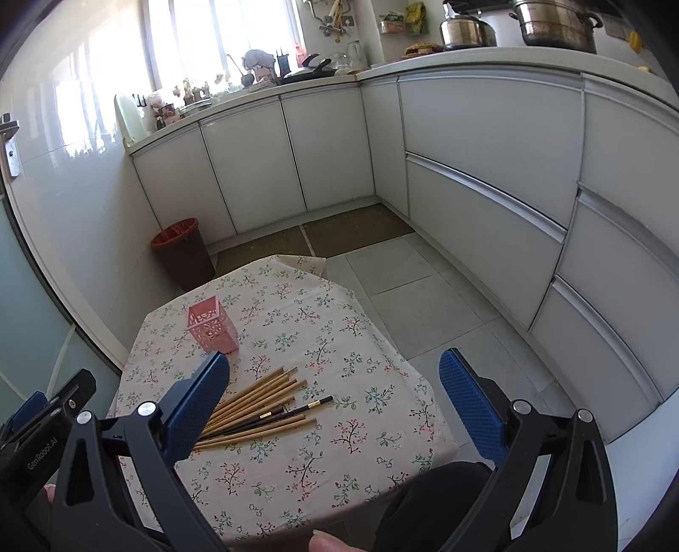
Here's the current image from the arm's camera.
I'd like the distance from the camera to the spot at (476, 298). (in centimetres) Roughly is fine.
It's roughly 84 centimetres from the lens.
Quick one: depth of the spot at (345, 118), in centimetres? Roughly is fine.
Depth: 115 centimetres.
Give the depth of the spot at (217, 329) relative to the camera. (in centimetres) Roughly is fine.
About 47 centimetres.
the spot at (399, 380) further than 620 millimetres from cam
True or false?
false
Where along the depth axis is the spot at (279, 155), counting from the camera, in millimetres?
The camera is 1184 millimetres from the spot at (279, 155).
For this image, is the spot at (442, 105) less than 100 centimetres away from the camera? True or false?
true
